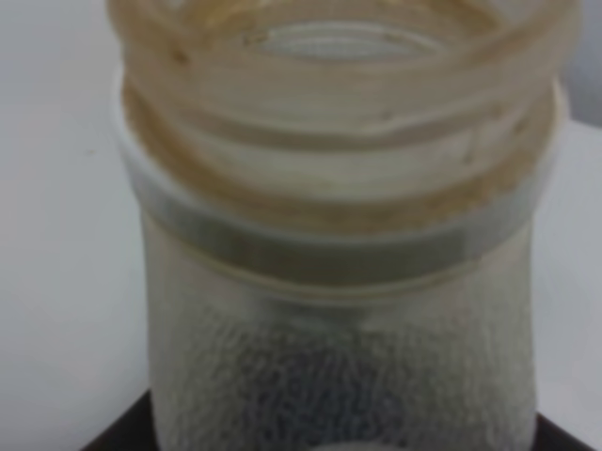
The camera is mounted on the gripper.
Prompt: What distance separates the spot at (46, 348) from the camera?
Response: 17.0 centimeters.

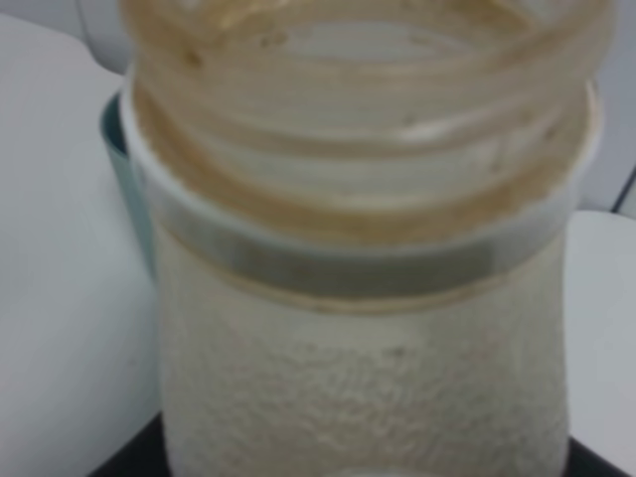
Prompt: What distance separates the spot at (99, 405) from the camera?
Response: 24.9 centimeters.

